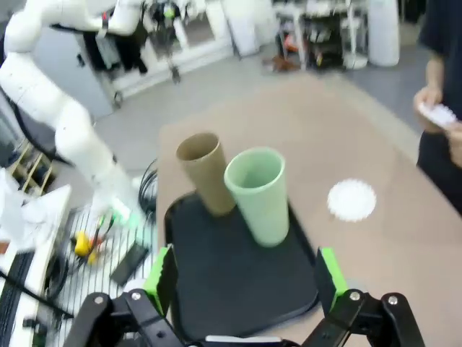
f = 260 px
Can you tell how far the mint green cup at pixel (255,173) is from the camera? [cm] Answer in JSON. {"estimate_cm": 42}
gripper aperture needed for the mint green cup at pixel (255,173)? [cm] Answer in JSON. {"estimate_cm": 8}
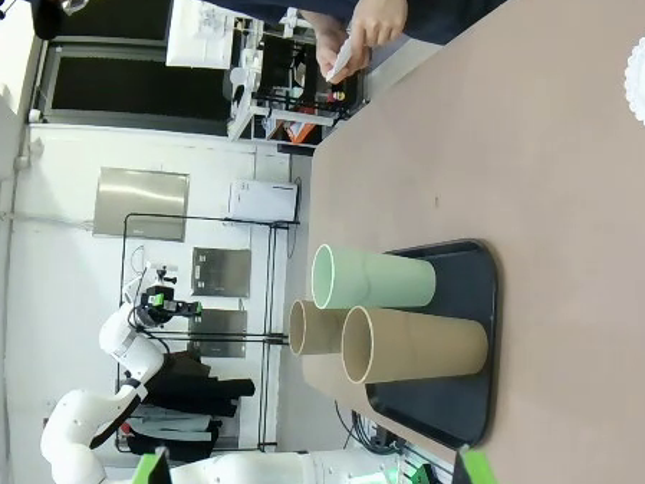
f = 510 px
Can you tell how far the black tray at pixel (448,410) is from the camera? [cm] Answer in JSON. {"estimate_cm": 65}
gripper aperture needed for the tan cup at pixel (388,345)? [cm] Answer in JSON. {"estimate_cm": 7}
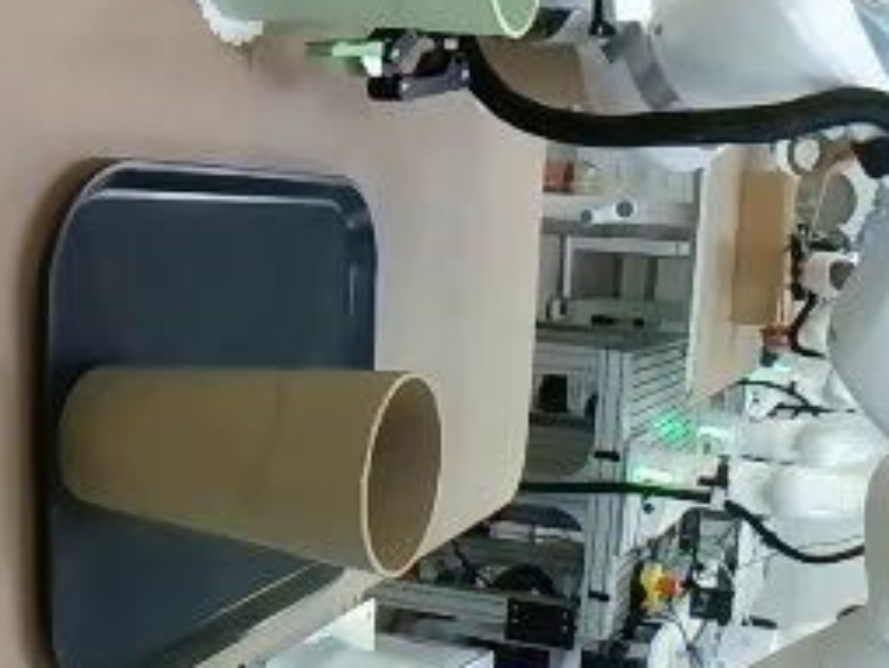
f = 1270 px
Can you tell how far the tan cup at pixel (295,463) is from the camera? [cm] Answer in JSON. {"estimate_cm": 50}
